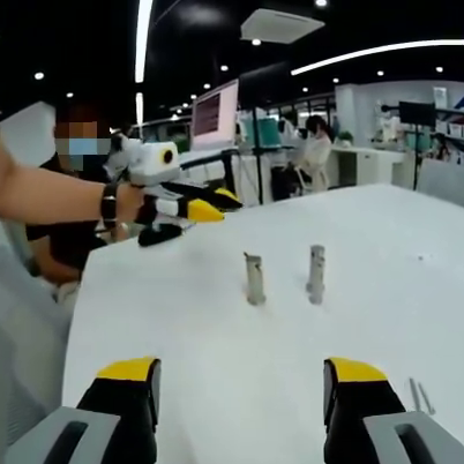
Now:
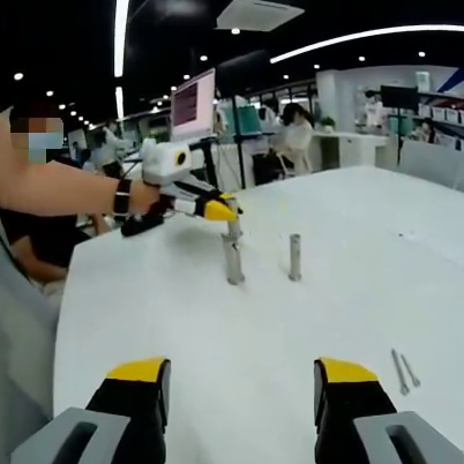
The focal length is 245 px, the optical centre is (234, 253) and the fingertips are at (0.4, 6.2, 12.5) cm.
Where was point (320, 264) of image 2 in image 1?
[339, 286]
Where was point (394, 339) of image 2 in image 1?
[409, 364]
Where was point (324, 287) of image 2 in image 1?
[344, 310]
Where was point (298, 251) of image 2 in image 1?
[319, 262]
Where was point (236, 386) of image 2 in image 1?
[249, 406]
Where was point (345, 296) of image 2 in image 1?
[364, 320]
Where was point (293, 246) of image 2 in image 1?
[314, 259]
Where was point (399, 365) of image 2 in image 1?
[416, 392]
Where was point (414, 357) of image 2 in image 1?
[429, 384]
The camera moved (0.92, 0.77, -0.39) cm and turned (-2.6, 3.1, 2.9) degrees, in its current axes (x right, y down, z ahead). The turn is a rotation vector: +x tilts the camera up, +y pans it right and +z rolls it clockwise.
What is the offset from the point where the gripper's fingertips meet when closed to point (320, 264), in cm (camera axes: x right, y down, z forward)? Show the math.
Match in image 1: (339, 286)
Lens distortion: small
Corrected for the turn = (339, 286) rotated by (2.6, -3.1, -2.9) degrees = (324, 269)
Shift in y = 269 − 264 = 5 px, too small to triangulate
Depth ≈ 34.4 cm
Right of the camera ≈ 12.6 cm
Down from the camera ≈ 1.7 cm
Offset = (right, down, depth) − fingertips = (12.6, 1.7, 34.4) − (0.4, 6.2, 12.5) = (12.2, -4.5, 21.9) cm
Between the fingers? no
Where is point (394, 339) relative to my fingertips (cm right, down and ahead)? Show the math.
Match in image 1: (409, 364)
Lens distortion: too large to triangulate
Depth ≈ 20.4 cm
Right of the camera ≈ 16.7 cm
Down from the camera ≈ 9.0 cm
Offset = (right, down, depth) − fingertips = (16.7, 9.0, 20.4) − (0.4, 6.2, 12.5) = (16.3, 2.8, 7.9) cm
Between the fingers? no
